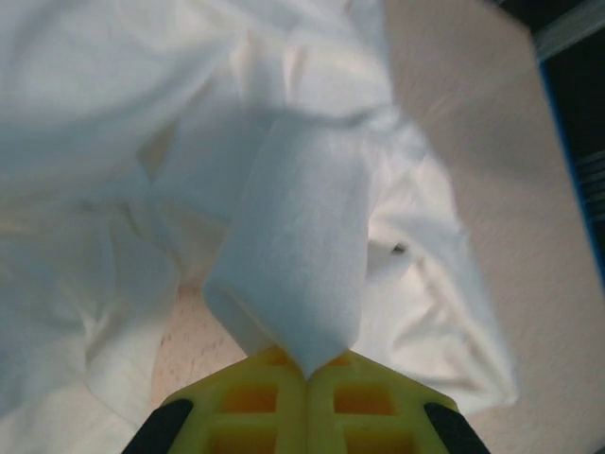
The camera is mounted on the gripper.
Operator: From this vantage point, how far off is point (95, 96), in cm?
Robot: 22.8 cm
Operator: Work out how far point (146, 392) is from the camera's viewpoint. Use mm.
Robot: 202 mm
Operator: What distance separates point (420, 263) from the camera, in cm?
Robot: 32.1 cm
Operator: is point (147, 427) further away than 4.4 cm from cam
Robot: Yes
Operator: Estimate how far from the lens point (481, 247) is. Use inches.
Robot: 16.8 in
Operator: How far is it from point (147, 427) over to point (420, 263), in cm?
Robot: 29.3 cm
